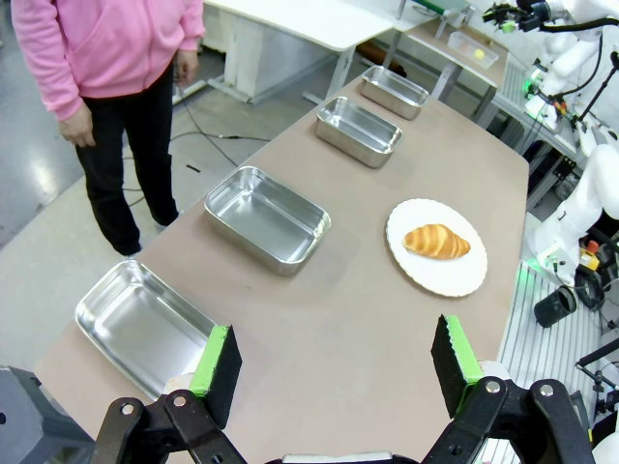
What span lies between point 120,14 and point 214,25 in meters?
1.97

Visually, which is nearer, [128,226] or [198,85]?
[128,226]

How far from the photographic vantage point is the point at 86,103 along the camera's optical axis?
727 mm

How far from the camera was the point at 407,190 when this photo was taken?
73.6 centimetres

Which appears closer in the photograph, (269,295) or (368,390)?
(368,390)

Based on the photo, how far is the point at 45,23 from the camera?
1.463ft

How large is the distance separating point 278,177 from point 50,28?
0.58m

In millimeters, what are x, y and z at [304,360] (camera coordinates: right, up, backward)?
(-7, -174, -477)

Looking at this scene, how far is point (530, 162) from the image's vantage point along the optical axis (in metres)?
1.79

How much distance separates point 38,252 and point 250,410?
149.7cm

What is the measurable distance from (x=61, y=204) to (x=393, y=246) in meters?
1.66

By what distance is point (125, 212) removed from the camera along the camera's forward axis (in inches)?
47.02

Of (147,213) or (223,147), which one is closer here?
(147,213)

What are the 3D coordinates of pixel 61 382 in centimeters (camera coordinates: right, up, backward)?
(-33.4, -19.5, -36.0)

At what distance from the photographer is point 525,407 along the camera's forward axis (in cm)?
8.4

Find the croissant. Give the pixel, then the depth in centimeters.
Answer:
(435, 241), 61.1 centimeters

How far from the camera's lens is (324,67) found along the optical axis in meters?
2.74

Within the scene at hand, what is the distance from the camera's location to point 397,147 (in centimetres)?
81.8
